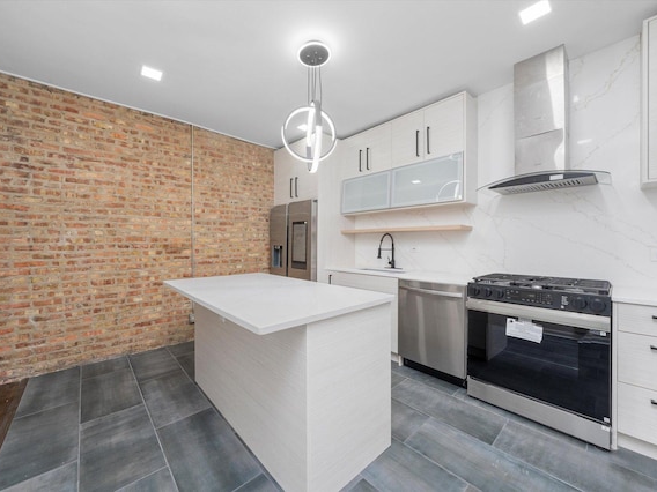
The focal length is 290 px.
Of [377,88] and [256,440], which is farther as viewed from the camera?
[377,88]

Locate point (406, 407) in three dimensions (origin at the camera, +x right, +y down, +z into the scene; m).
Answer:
(0.58, 1.21, 2.19)

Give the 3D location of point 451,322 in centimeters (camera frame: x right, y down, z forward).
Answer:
(103, 65, 247)

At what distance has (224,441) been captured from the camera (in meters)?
1.77

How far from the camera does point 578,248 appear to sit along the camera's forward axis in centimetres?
234

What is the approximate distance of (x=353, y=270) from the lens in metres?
3.26

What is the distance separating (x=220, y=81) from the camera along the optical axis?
2.56 metres

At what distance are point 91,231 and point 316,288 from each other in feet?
8.06

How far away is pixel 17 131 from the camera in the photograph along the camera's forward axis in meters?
2.43

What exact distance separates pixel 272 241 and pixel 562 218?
3276 mm

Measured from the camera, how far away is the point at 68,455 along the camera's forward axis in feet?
5.31

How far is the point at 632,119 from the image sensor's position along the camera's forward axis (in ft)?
7.05

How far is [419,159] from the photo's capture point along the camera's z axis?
305cm

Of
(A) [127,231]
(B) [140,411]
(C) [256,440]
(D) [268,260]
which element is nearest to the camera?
(C) [256,440]

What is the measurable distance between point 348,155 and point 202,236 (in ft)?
7.05

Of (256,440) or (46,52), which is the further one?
(46,52)

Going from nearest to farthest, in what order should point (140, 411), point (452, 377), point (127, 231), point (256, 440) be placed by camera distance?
point (256, 440), point (140, 411), point (452, 377), point (127, 231)

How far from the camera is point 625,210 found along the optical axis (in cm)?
216

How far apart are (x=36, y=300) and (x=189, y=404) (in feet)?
5.81

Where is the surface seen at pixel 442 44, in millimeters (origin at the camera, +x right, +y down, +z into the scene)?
(818, -1463, 2126)

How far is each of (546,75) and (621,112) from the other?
1.91ft

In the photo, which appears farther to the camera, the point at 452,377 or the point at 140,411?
the point at 452,377

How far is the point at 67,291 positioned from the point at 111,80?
2.01 meters
